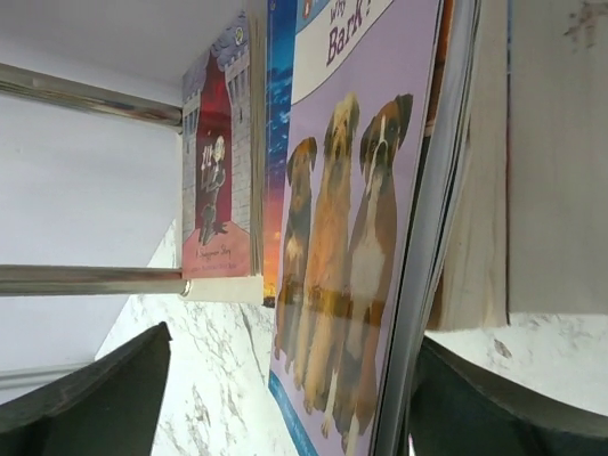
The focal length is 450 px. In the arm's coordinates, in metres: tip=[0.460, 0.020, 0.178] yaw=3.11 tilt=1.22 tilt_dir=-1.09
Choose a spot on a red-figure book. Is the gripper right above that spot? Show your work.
Red-figure book: at (213, 172)
Where the gripper would land: (516, 326)
Gap right in the image ~ -0.203 m
Gap up in the image ~ 0.127 m
Image right, in the arm's axes = (cos(yaw), sin(yaw)) = (cos(3.11), sin(3.11)) = (-1.000, 0.032)
Image up, in the arm's axes = (-sin(yaw), cos(yaw)) = (-0.032, -1.000)
Move = gap right * image right + gap up * image up = -0.203 * (-1.000, 0.032) + 0.127 * (-0.032, -1.000) = (0.199, -0.133) m
Goal = tip + move = (0.460, 0.020) + (0.199, -0.133) = (0.659, -0.113) m
Length of the move = sqrt(0.199**2 + (-0.133)**2) = 0.239 m
Lined up (within 0.02 m)? 0.239 >= 0.02, so no
